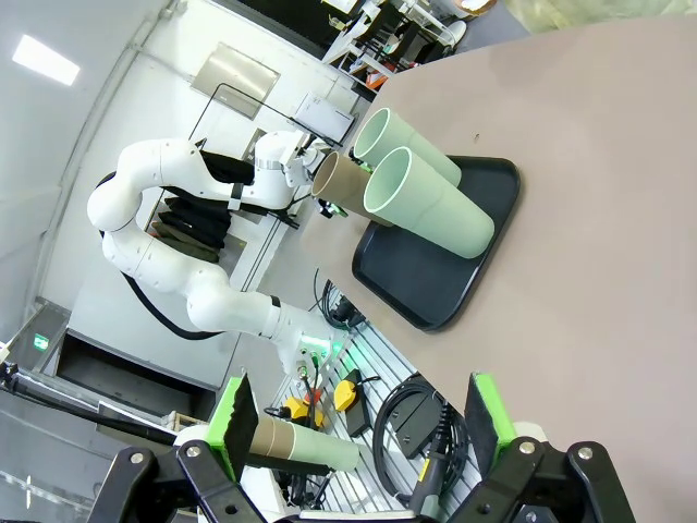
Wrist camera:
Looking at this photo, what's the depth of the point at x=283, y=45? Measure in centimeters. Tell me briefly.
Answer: Along the camera's viewing axis, the point at x=283, y=45 is 384 centimeters out.
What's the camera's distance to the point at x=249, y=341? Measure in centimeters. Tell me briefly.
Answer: In camera coordinates, the point at x=249, y=341 has a depth of 407 centimeters.
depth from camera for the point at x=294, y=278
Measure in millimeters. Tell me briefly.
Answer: The depth of the point at x=294, y=278 is 3680 millimeters.
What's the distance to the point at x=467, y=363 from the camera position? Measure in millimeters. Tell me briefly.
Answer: Relative to the camera, the point at x=467, y=363 sits at a depth of 449 millimeters.
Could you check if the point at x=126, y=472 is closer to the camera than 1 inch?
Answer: nope
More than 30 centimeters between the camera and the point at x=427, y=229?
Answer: yep
